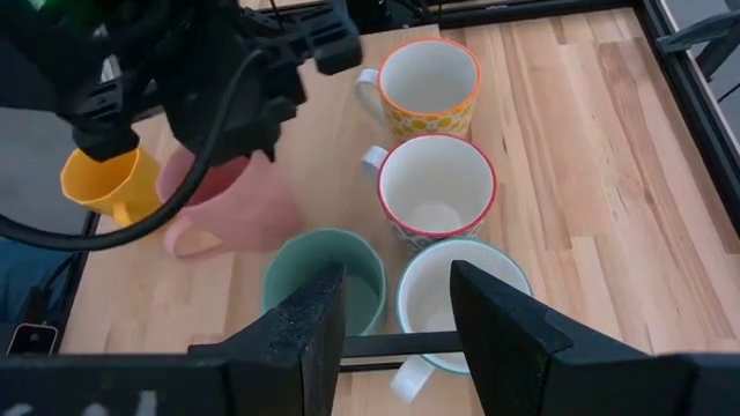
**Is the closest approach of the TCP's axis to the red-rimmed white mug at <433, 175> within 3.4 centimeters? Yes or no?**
No

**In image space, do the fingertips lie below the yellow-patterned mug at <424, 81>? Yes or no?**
Yes

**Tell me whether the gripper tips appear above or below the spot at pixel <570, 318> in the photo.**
Above

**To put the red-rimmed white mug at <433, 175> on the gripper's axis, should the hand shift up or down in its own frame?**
down

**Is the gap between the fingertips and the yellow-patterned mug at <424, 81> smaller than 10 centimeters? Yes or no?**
No

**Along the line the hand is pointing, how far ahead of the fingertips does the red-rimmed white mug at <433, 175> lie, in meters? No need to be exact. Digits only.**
0.22

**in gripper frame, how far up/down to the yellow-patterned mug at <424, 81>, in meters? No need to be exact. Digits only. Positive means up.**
0.05

